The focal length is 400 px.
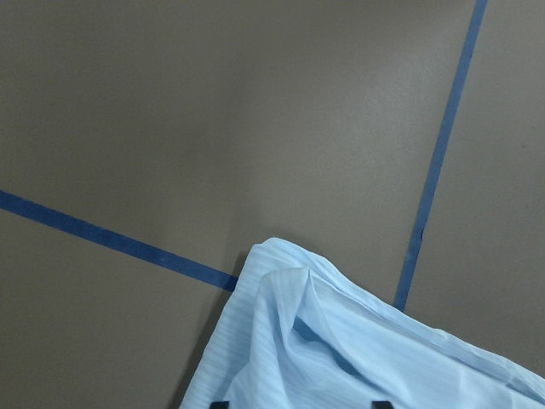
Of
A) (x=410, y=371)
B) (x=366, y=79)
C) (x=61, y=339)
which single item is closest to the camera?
(x=61, y=339)

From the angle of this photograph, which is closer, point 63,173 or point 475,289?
point 63,173

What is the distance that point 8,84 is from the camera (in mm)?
238

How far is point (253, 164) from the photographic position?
0.27 m

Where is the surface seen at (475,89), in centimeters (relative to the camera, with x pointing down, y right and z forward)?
(-9.5, 16.4, 32.0)

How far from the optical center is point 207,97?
268 mm

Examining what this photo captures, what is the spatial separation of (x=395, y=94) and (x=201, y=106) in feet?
0.49

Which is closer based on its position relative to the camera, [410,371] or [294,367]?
[294,367]

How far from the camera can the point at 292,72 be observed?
286 millimetres

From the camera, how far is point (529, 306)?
310 millimetres

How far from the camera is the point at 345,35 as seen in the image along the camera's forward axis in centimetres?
29.9

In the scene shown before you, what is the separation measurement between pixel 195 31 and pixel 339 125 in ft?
0.39

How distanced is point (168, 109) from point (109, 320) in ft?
0.45

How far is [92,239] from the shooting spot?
0.24 m

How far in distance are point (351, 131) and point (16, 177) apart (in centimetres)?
22.0

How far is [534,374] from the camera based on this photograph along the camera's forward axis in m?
0.30

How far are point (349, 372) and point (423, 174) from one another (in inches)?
6.09

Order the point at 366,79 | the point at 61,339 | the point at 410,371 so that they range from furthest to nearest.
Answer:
the point at 366,79 → the point at 410,371 → the point at 61,339

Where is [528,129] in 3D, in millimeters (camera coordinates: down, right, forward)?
(-64, 211, 326)

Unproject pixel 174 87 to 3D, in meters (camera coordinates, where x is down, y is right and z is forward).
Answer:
(-0.079, -0.066, 0.263)

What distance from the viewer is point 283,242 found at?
0.26 m

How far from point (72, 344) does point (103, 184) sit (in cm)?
9.5

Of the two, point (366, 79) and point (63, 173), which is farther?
point (366, 79)
